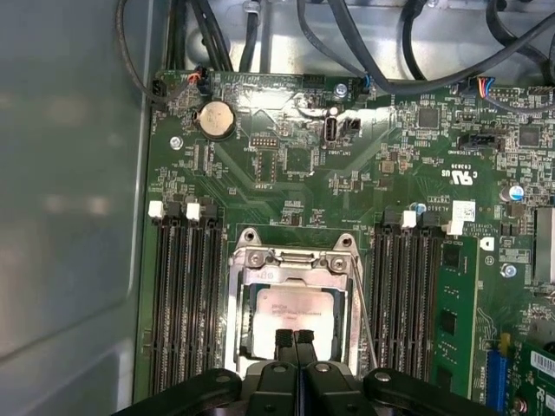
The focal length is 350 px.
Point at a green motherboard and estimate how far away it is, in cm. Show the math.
Position in the image: (301, 162)
Endpoints: (144, 235), (535, 249)
Size in pixels = √((535 − 144)² + (249 − 235)²) = 391 px
Actual size ≈ 22.4 cm
Depth = focal length × actual size ÷ size in pixels = 350 × 22.4 ÷ 391 = 20.1 cm
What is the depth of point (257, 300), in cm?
19.0
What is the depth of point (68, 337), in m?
0.140
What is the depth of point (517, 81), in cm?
20.7
